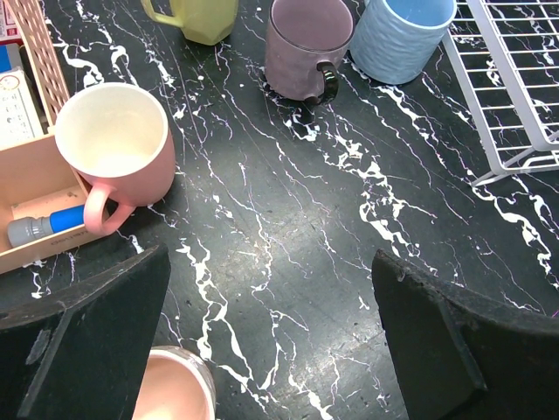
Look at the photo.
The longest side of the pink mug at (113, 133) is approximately 105 mm.
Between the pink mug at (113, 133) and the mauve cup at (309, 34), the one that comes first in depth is the pink mug.
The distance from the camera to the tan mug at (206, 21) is 376 mm.
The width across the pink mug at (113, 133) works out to 72 mm.
